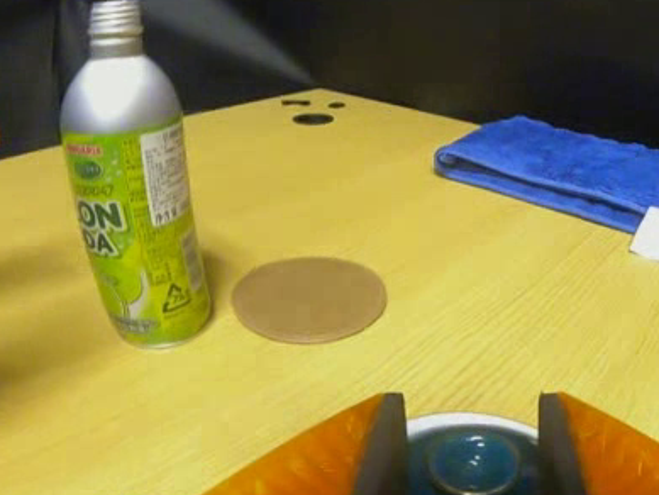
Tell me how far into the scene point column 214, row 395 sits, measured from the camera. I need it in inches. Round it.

Approx. 11 inches.

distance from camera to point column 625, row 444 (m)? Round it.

Approx. 0.11 meters.

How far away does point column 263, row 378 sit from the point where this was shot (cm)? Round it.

Approx. 29 centimeters.

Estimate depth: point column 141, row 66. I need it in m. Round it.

Approx. 0.26 meters.

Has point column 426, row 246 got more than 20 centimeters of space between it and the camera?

Yes.

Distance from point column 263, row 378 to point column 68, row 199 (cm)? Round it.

Approx. 36 centimeters.

